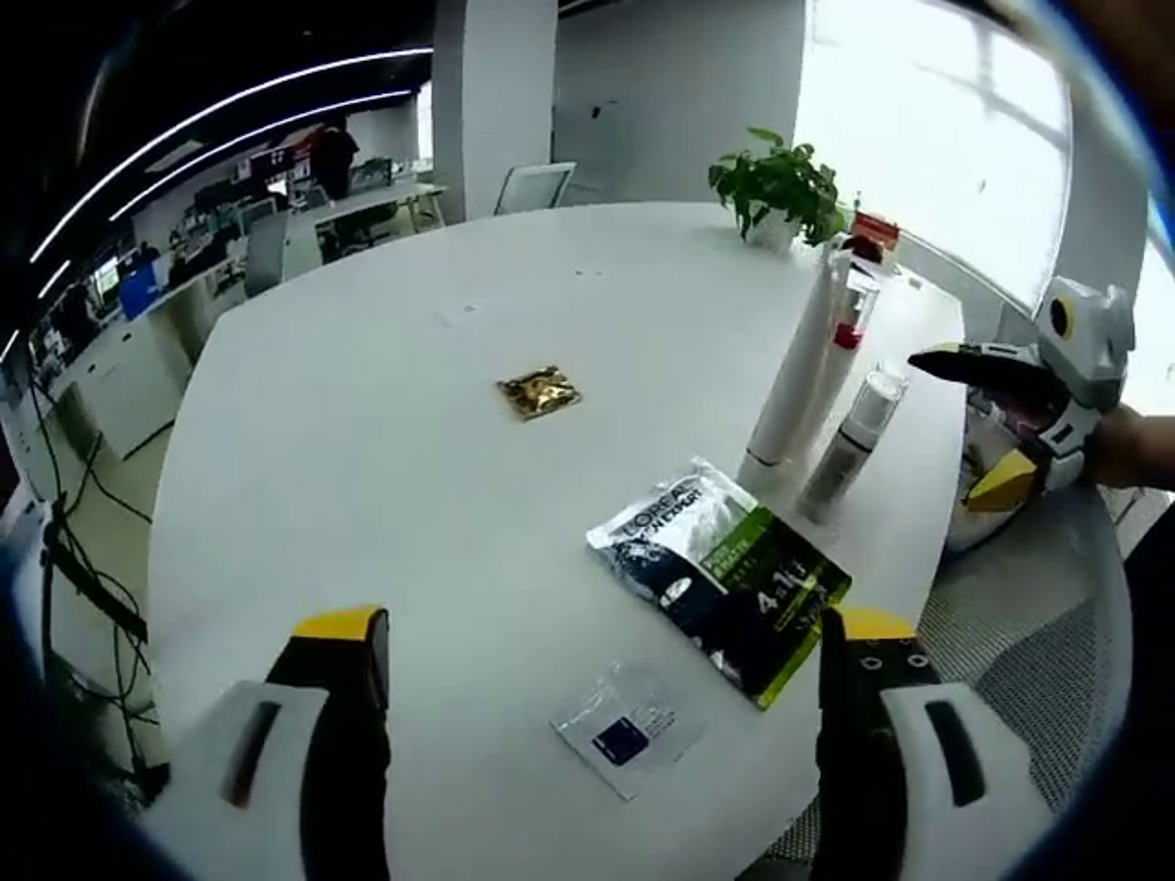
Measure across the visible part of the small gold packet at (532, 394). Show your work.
True size: about 6.1 cm
Edge pixels: (510, 402), (569, 382)
Apparent size = sqrt((569 - 510)^2 + (402 - 382)^2) = 62 px
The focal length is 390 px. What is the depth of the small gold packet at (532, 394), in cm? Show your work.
Depth = focal length * true size / apparent size = 390 * 6.1 / 62 = 38.4 cm
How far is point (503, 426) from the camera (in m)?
0.327
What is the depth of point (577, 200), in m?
3.156
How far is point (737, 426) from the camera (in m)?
0.341
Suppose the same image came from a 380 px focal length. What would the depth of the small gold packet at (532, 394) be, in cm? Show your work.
Depth = focal length * true size / apparent size = 380 * 6.1 / 62 = 37.4 cm
